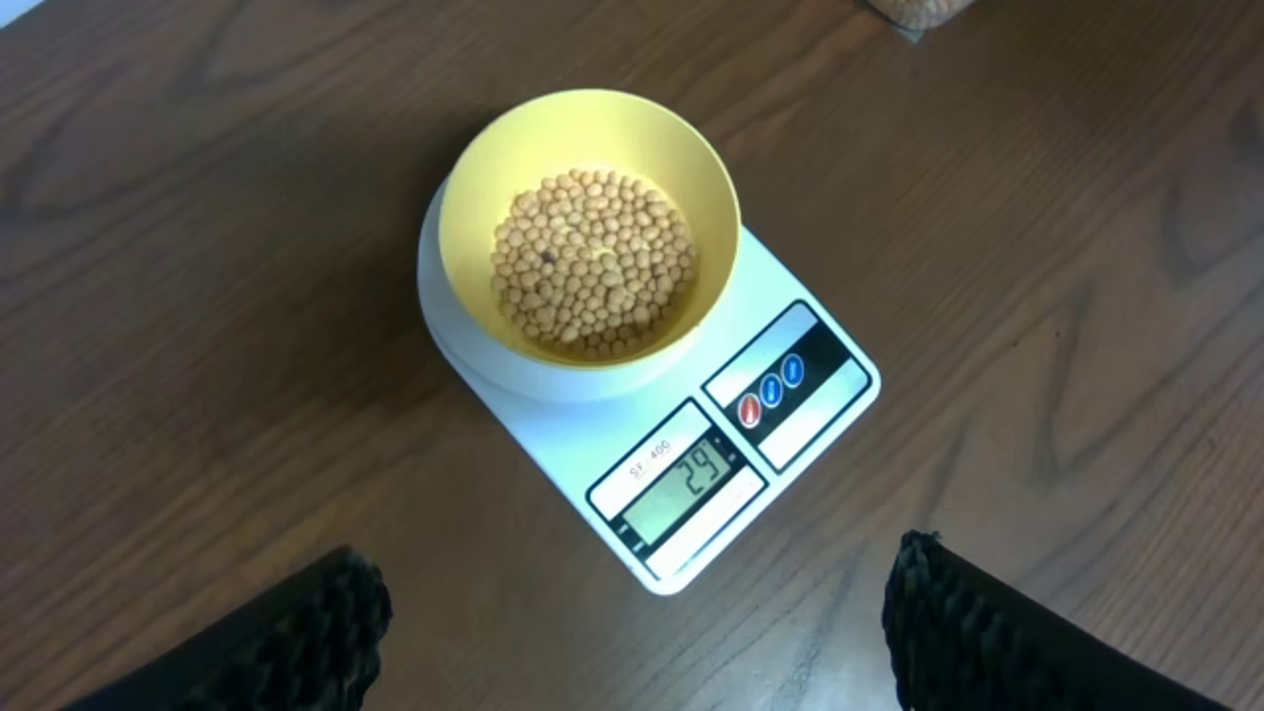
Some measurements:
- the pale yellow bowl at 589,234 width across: 117 mm
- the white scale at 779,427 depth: 303 mm
